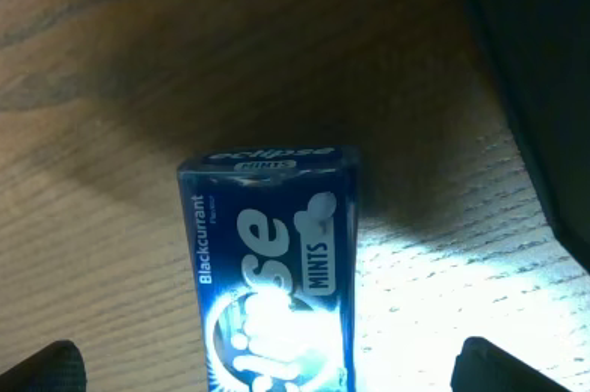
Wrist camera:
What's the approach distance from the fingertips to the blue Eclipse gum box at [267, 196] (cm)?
~1.9 centimetres

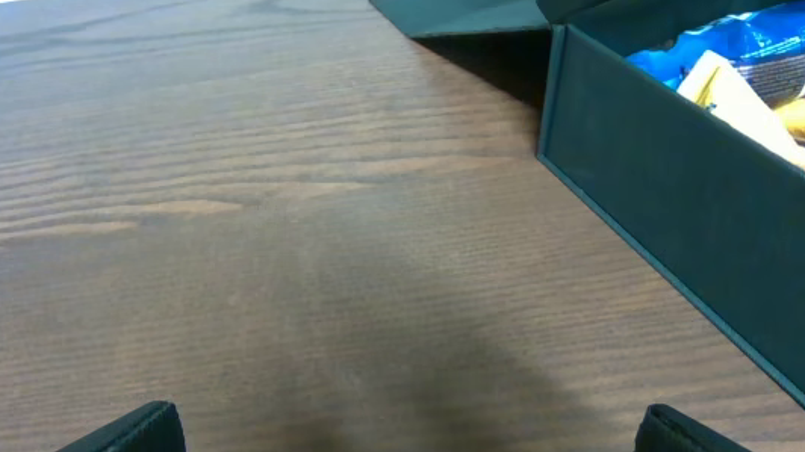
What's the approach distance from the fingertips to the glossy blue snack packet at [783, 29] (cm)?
~22.5 centimetres

